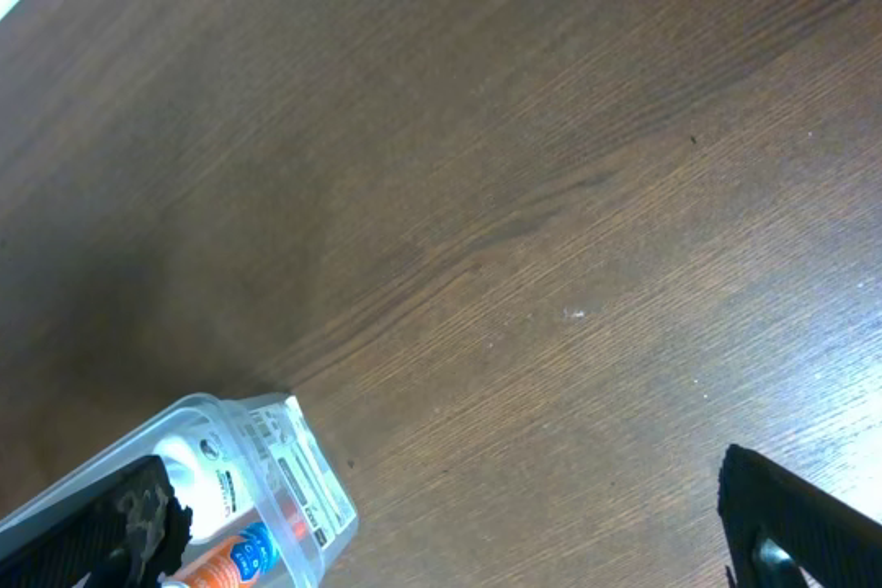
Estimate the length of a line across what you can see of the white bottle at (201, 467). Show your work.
Real size ≈ 5.5 cm
Opposite edges: (186, 432), (226, 525)
Size in the image = √((226 - 186)² + (525 - 432)²) = 101 px
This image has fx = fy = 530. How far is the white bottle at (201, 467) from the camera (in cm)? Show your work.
Distance = focal length · real size / size in the image = 530 · 5.5 / 101 = 28.9 cm
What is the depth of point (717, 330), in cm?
30.9
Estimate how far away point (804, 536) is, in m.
0.068
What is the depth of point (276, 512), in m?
0.275
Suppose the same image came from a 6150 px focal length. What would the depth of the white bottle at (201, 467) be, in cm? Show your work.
Distance = focal length · real size / size in the image = 6150 · 5.5 / 101 = 334.9 cm
